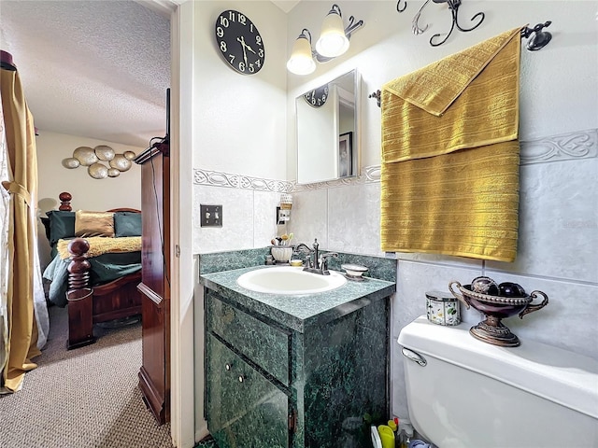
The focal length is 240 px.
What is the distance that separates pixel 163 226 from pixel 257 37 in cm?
118

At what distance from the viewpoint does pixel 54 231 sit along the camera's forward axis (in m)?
2.92

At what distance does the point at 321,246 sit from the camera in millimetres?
1331

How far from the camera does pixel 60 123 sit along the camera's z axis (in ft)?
9.86

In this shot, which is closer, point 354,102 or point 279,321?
point 279,321

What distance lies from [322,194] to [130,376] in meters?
1.78

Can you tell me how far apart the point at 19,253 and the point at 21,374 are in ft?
2.61

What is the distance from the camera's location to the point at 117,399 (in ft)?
4.70

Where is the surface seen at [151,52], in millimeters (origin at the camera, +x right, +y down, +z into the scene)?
(-1053, -1227, 1731)

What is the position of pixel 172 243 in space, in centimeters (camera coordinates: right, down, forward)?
(-60, 9, 114)

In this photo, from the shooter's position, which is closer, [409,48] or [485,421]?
[485,421]

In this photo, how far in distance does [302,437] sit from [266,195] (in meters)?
1.08

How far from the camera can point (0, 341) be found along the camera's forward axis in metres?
1.48

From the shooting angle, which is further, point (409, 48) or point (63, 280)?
point (63, 280)

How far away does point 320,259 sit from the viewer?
3.94ft

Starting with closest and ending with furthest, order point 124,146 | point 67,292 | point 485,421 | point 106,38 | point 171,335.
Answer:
1. point 485,421
2. point 171,335
3. point 106,38
4. point 67,292
5. point 124,146

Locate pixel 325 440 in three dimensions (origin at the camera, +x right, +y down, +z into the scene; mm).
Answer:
(81, 662, 740)

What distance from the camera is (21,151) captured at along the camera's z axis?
163cm

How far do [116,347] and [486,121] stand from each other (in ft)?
9.22

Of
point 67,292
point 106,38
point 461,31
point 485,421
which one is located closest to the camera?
point 485,421

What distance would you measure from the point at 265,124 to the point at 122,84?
166 cm

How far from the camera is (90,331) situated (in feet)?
6.77

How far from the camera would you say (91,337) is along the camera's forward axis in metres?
2.07
